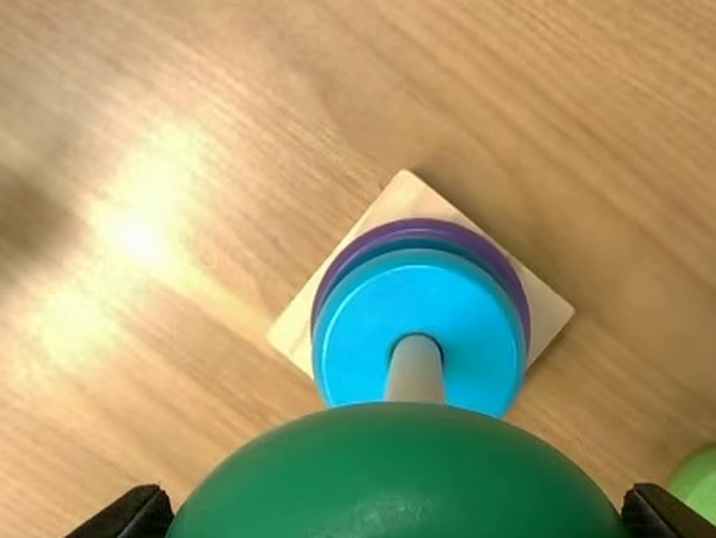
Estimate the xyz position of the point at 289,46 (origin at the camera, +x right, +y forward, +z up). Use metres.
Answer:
(-0.026, 0.278, 0.087)

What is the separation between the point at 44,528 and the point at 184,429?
0.248 ft

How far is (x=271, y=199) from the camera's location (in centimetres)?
28.3

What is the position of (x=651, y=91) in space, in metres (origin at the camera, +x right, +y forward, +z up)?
(0.114, 0.268, 0.069)

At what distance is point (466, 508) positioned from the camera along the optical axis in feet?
0.234

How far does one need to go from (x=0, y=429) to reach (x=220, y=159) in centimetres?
14.7

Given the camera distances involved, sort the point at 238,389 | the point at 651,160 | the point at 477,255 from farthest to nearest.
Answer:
the point at 238,389 → the point at 651,160 → the point at 477,255

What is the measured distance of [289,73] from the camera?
279mm

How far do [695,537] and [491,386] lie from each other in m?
0.140

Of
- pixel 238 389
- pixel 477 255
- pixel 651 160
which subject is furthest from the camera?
pixel 238 389

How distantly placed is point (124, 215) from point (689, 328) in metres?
0.231

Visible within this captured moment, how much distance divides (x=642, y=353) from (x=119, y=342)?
212mm

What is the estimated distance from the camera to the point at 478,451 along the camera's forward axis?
0.076 meters

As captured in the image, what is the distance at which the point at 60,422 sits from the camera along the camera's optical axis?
0.299 metres

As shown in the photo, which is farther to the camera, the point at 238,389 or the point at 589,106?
the point at 238,389

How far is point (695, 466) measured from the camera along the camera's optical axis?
0.884 feet

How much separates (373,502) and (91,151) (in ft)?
0.826

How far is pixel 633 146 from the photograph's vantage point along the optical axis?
0.270 m

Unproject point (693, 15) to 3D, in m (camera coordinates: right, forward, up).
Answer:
(0.129, 0.264, 0.098)

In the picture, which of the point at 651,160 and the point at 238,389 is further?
the point at 238,389

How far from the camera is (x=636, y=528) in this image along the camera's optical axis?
0.087 meters

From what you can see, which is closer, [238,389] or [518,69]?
[518,69]

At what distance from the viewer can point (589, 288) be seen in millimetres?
276
